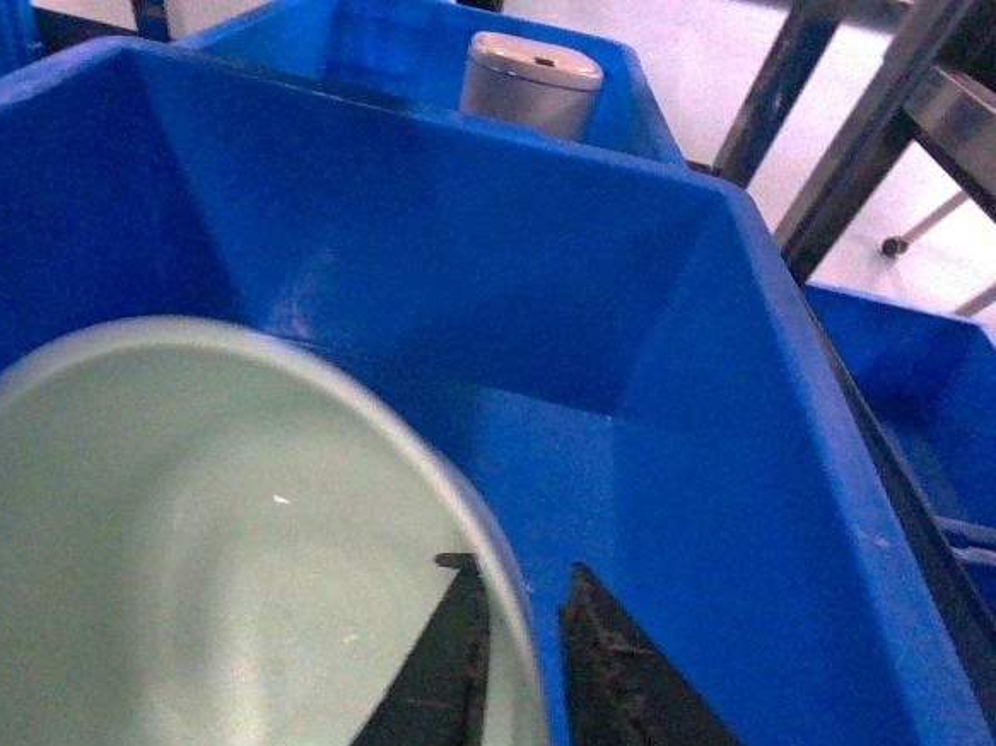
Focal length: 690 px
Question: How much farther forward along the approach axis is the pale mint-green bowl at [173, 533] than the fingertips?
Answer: about 31 mm

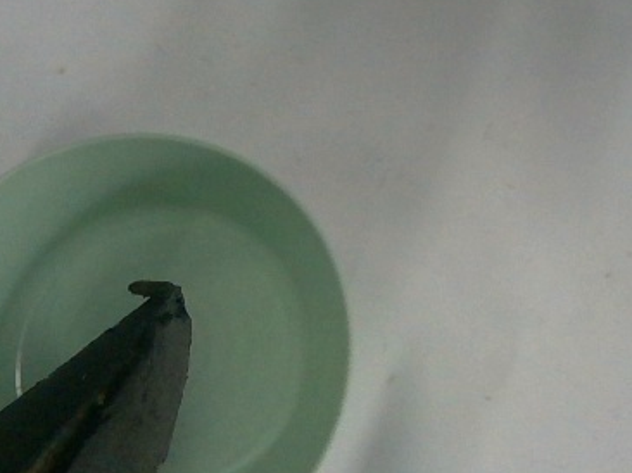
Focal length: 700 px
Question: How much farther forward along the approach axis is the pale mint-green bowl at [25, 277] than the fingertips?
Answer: about 82 mm

